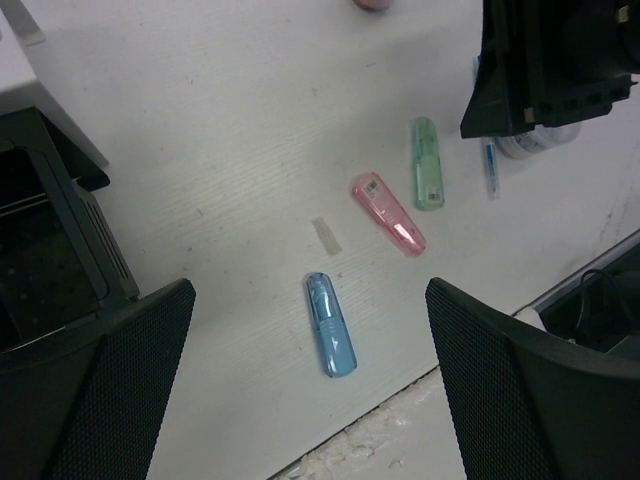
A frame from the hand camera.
is the spot at pixel (360, 423) closer than 70 centimeters to the camera Yes.
is the spot at pixel (565, 249) closer than 62 centimeters to the camera Yes.
is the spot at pixel (621, 258) closer than 33 centimeters to the camera No.
is the spot at pixel (509, 359) closer than 7 centimeters to the camera No.
is the spot at pixel (421, 17) closer than 60 centimeters to the camera Yes.
is the spot at pixel (123, 406) closer than 5 centimeters to the camera No.
Work out how far the spot at pixel (221, 49) is from the camera's viewpoint. (Unit: cm) 32.0 centimeters.
